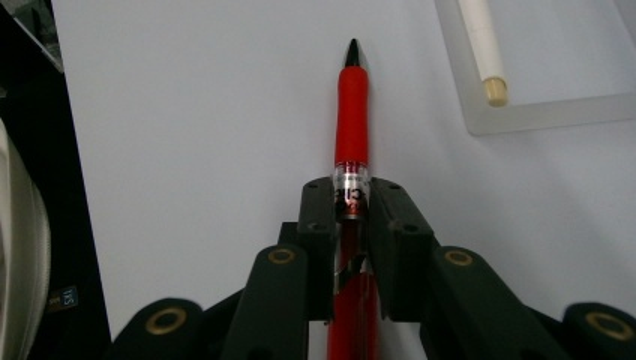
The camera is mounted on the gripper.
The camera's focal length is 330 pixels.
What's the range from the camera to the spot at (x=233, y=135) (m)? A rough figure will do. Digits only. 0.13
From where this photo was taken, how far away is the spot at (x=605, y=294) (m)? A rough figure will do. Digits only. 0.10
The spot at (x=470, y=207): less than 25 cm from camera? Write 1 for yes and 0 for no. 1
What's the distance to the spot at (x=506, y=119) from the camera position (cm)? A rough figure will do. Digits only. 12
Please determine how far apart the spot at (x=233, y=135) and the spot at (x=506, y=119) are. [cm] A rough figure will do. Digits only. 10
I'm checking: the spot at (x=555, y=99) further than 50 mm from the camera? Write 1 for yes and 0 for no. 1
